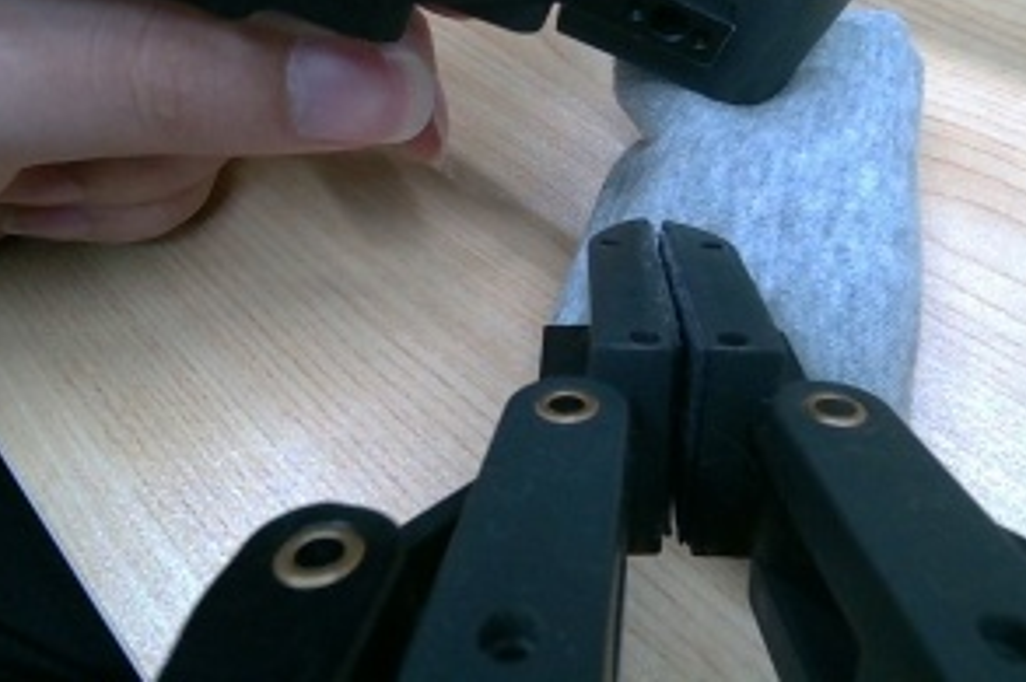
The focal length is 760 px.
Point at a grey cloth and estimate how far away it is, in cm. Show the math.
Location: (786, 173)
Edge pixels: (597, 209), (915, 209)
Apparent size = 915 - 597 = 318 px
Real size: about 4.4 cm
Depth = focal length * real size / apparent size = 760 * 4.4 / 318 = 10.5 cm
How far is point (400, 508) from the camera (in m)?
0.118
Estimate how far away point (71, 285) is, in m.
0.154
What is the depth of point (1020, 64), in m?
0.152
